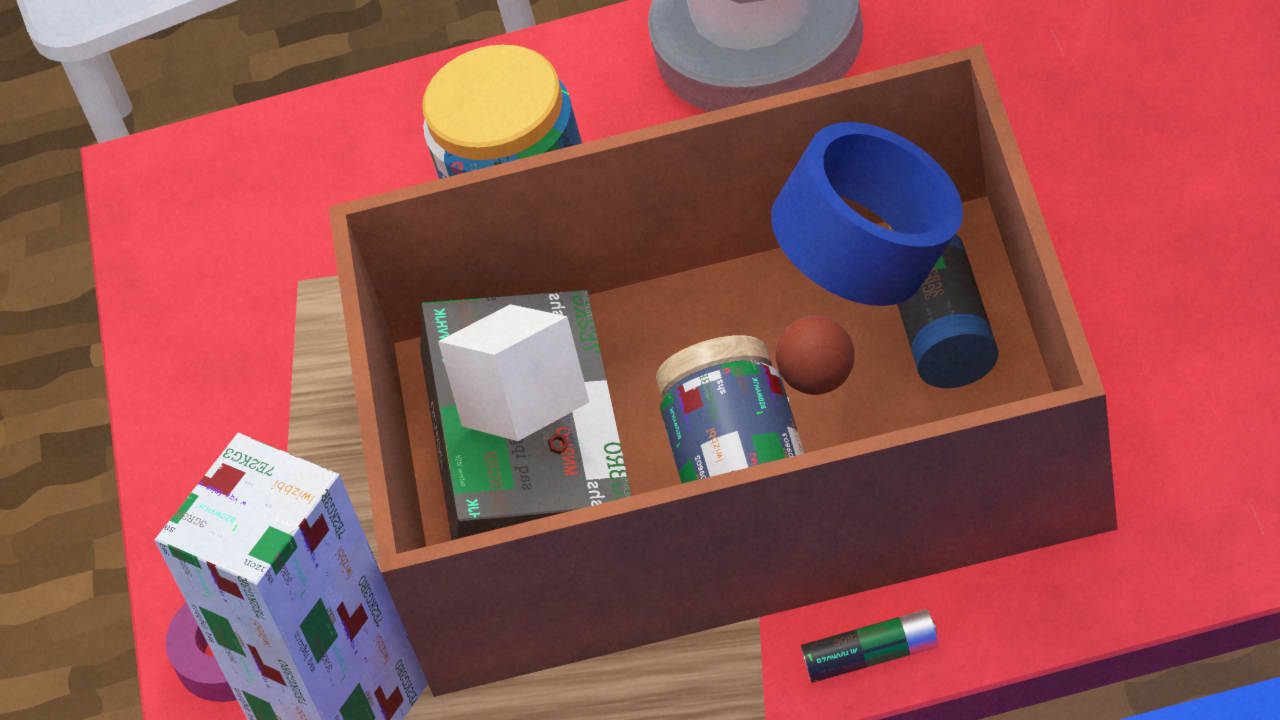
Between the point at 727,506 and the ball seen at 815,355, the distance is 0.11 metres.
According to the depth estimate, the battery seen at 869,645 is 1.59 metres from the camera.
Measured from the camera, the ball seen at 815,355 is 1.62 metres away.
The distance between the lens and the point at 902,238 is 1.63 metres.
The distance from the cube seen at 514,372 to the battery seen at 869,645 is 0.24 metres.
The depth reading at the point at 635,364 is 1.75 metres.
